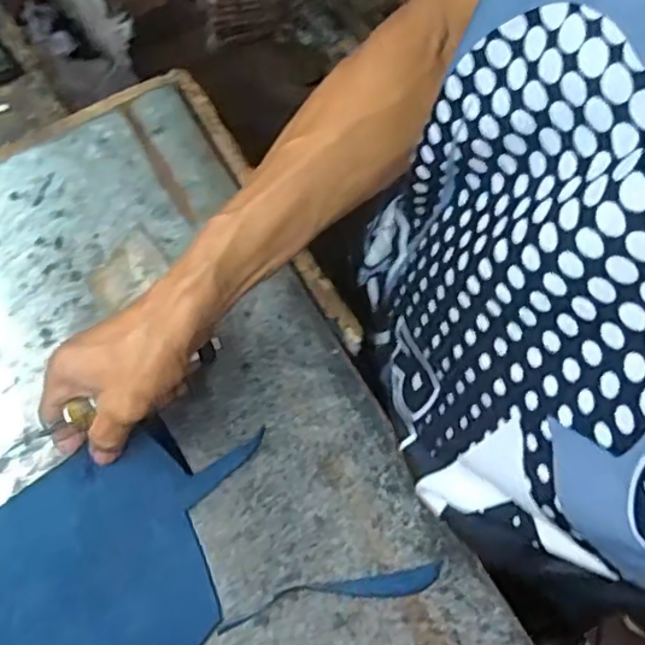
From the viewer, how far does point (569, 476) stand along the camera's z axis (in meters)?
0.300

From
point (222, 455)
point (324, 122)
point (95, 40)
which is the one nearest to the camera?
point (324, 122)

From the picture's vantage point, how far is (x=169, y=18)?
74.62 inches

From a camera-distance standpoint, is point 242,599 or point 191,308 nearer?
point 191,308

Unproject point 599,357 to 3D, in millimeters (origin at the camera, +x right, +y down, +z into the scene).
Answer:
(113, 13, 274)

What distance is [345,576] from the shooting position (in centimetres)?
46.1

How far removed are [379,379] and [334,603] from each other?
154 millimetres

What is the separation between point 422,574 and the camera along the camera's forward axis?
45.9 cm

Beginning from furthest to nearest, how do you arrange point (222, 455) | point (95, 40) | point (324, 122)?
point (95, 40), point (222, 455), point (324, 122)

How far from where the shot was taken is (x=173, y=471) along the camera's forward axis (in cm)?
47.3

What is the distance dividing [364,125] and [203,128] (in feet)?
0.784

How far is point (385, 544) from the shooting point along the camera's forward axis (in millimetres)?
466

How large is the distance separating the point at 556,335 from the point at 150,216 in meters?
0.363

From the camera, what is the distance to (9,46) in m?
0.662

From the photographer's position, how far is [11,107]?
2.062 ft

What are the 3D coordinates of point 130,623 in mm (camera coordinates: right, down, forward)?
(-115, 178, 443)

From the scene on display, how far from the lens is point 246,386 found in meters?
0.503

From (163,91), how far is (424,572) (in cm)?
44.3

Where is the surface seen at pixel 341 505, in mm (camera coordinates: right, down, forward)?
(14, 119, 475)

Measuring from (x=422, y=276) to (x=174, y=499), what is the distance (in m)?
0.228

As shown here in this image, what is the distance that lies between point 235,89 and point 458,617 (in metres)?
1.627

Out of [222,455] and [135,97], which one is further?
[135,97]

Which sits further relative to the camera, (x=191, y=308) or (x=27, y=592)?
(x=27, y=592)
